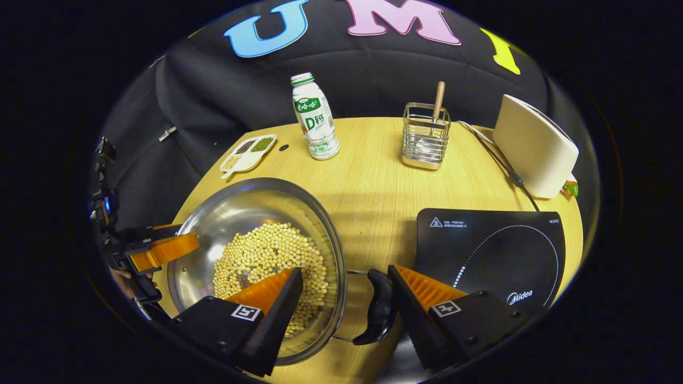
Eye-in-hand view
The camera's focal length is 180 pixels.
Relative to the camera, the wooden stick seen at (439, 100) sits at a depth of 0.24 m.
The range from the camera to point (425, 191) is 0.25 m.
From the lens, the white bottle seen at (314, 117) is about 0.27 m away.
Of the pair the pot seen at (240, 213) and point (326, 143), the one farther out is point (326, 143).
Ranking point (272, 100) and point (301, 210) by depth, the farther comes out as point (272, 100).
